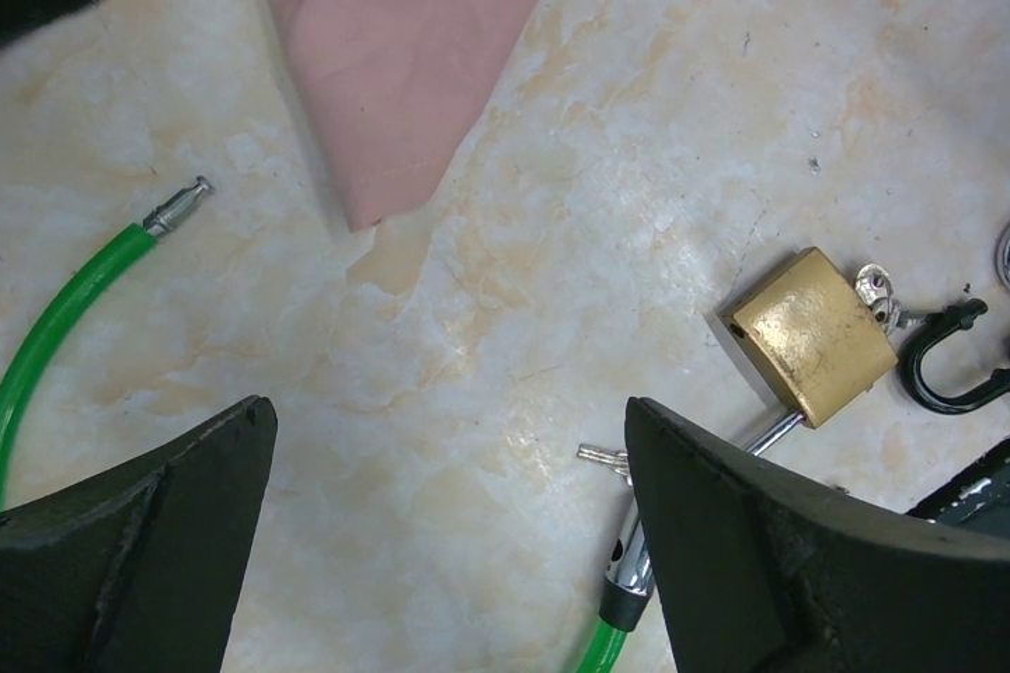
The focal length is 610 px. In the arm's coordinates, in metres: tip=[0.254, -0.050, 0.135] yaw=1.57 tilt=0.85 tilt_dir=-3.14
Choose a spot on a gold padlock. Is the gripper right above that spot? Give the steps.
Gold padlock: pixel (804, 328)
Where the gripper would land: (449, 375)
Offset right in the picture ≈ 0.155 m
Offset up in the picture ≈ 0.021 m
Picture right, in the arm's axes = (cos(yaw), sin(yaw)) = (cos(1.57), sin(1.57)) = (0.001, 1.000)
Picture up, in the arm's axes = (-sin(yaw), cos(yaw)) = (-1.000, 0.001)
Move = offset right × picture right + offset up × picture up = 0.155 × (0.001, 1.000) + 0.021 × (-1.000, 0.001) = (-0.021, 0.155) m
New position = tip + move = (0.254, -0.050) + (-0.021, 0.155) = (0.233, 0.105) m
Distance to move = √((-0.021)² + 0.155²) = 0.156 m
Lined up (within 0.02 m)? 0.156 ≥ 0.02, so no
